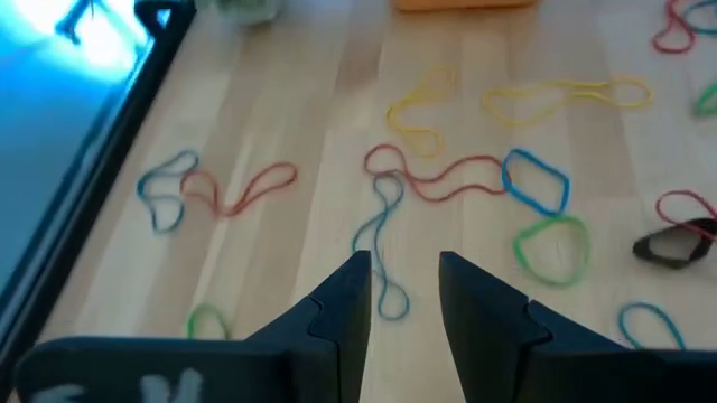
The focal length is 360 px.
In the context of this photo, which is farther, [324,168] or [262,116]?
[262,116]

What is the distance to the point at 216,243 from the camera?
0.346 meters

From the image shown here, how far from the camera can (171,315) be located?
0.321 metres

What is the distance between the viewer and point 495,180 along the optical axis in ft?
1.059

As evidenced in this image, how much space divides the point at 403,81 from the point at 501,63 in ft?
0.342

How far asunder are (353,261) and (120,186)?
0.405 m

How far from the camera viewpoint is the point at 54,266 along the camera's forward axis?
0.350 m

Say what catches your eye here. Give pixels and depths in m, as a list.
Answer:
- counter (303, 123): 0.396 m

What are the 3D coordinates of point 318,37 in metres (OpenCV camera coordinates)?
(-0.054, -0.212, 0.457)

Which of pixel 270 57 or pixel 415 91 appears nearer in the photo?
pixel 415 91

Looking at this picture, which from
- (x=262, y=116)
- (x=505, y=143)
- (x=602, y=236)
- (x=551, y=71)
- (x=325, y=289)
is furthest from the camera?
(x=262, y=116)

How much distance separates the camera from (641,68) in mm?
349

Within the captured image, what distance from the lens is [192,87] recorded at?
1.497ft

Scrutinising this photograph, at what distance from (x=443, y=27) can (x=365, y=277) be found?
1.369 feet

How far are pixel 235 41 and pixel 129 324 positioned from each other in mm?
365

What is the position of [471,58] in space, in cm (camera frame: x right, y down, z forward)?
(11.9, -16.0, 39.5)

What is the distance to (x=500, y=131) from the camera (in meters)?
0.346

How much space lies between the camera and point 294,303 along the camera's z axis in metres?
0.306
